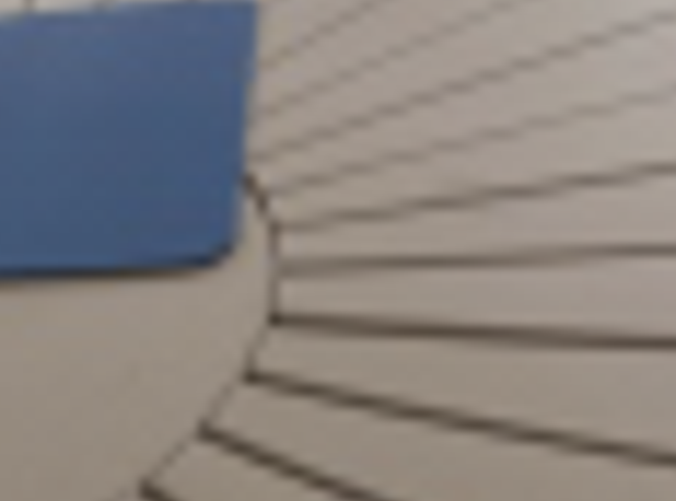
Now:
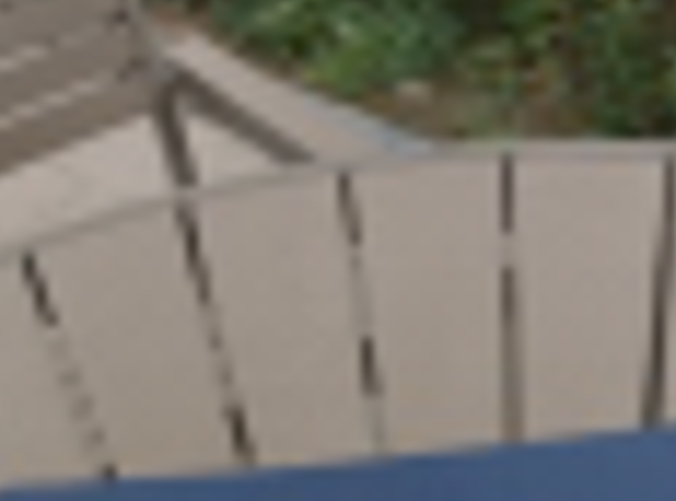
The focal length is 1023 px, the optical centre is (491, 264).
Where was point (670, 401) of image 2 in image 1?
out of view
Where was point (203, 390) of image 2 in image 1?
out of view
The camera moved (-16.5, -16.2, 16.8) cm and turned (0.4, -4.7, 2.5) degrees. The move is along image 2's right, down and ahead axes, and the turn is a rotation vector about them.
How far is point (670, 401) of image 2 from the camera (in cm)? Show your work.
In image 1: out of view, so can't triangulate
Depth ≈ 31.2 cm
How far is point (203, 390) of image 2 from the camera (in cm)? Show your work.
In image 1: out of view, so can't triangulate
Depth ≈ 32.7 cm
